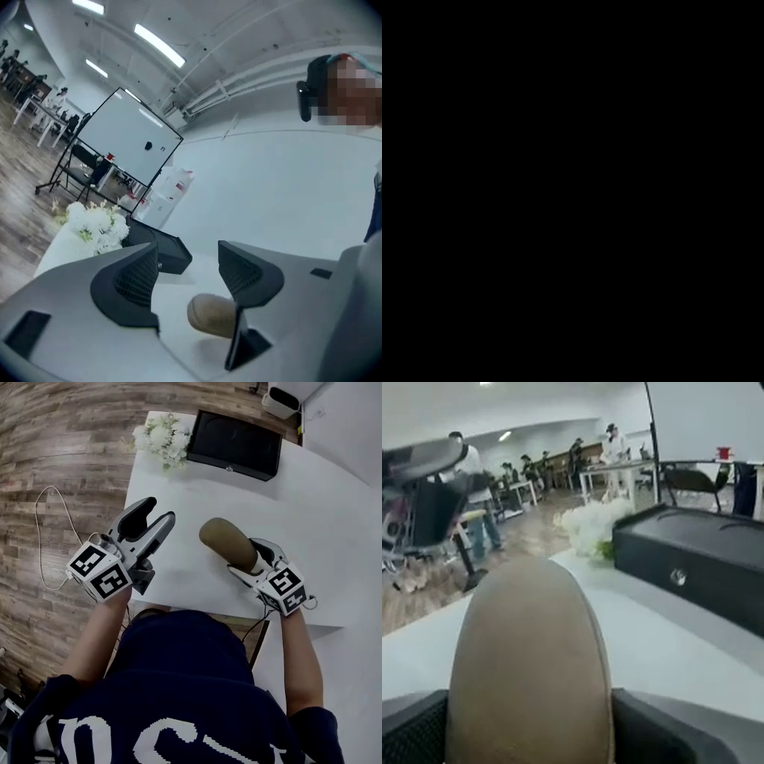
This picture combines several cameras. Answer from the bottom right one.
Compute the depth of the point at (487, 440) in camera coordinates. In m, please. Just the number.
4.80

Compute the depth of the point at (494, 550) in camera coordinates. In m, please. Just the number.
3.30

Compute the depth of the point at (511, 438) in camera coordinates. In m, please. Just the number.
5.09

